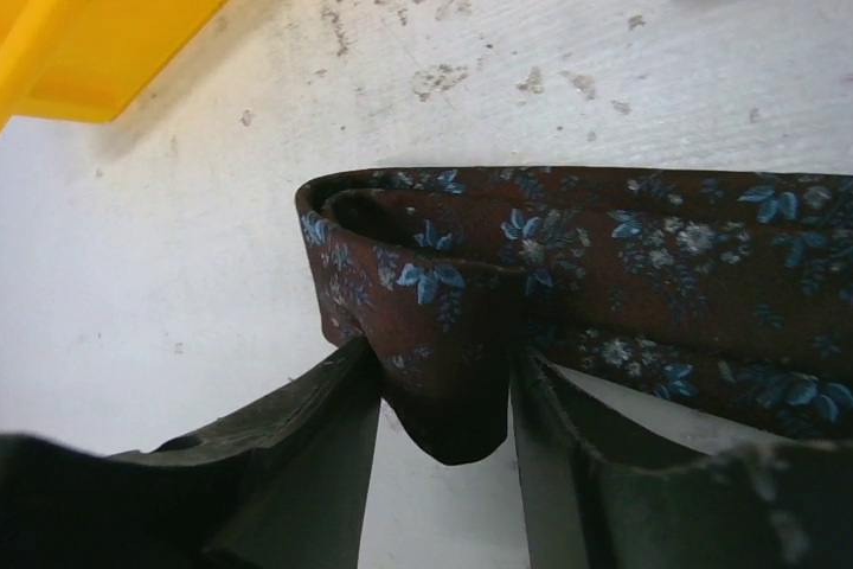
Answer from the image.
Q: can u tell if the fabric seen at (749,293) is left or right of gripper
Reply in plain English.
A: Should be right.
Q: i need the depth for the fabric seen at (749,293)
In centimetres, please. Reply in plain English.
A: 11.6 centimetres, roughly.
